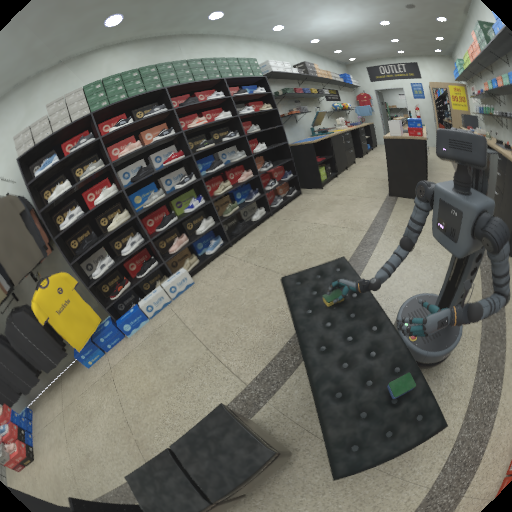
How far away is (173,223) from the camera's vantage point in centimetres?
208.9

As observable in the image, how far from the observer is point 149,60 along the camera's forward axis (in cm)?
149.1

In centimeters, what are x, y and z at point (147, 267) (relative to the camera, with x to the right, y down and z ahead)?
(-117.6, 12.5, 201.0)

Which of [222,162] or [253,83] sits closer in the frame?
[222,162]

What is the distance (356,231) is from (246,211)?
1589 mm

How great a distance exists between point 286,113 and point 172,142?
7.020 ft

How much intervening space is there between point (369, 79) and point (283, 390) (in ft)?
28.140

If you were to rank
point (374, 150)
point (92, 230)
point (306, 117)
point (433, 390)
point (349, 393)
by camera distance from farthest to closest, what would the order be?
1. point (374, 150)
2. point (306, 117)
3. point (92, 230)
4. point (433, 390)
5. point (349, 393)

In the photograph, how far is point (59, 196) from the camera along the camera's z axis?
3.892 ft

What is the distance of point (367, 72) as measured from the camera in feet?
14.057

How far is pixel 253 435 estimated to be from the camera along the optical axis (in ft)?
1.827

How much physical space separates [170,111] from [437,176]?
4474 millimetres

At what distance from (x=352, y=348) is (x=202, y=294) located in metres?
1.653

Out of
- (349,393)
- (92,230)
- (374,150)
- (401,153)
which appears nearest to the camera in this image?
(349,393)

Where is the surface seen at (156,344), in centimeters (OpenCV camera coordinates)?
(-93.1, 82.8, 164.3)

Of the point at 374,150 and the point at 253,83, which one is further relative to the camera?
the point at 374,150

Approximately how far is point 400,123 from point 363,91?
17.259ft

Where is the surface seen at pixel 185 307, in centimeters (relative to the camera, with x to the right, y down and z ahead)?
(-72.2, 52.7, 197.3)

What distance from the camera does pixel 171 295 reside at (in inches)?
82.70

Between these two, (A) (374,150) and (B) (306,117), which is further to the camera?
(A) (374,150)

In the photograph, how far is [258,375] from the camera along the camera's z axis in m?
1.173

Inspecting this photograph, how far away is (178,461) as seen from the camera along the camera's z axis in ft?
1.628

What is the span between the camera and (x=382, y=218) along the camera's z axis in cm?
213.3
